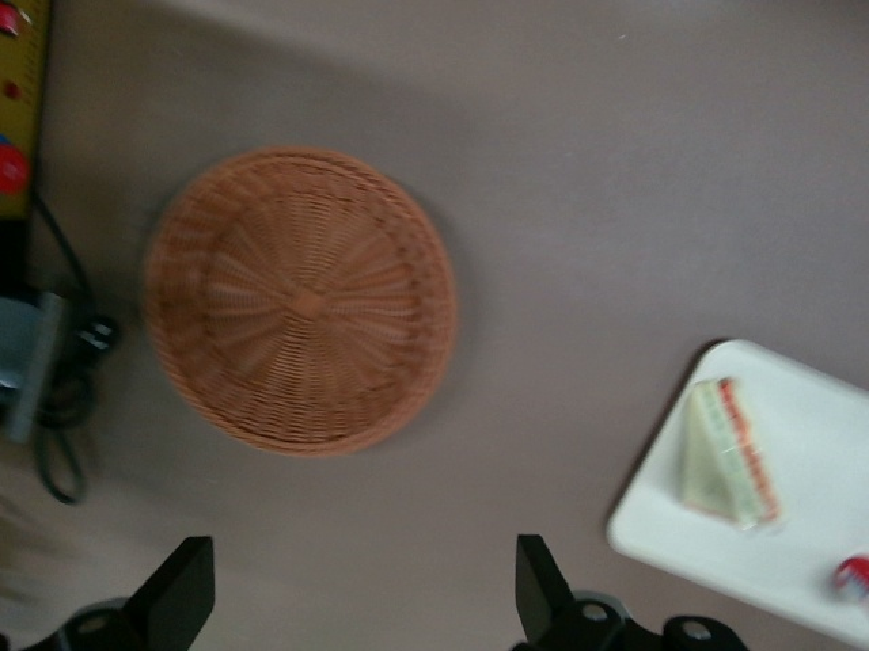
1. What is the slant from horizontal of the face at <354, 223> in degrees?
~9°
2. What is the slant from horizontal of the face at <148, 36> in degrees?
~0°
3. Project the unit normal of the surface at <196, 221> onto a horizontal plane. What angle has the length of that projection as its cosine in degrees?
~54°
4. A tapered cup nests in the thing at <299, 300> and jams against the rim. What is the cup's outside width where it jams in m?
~0.271 m
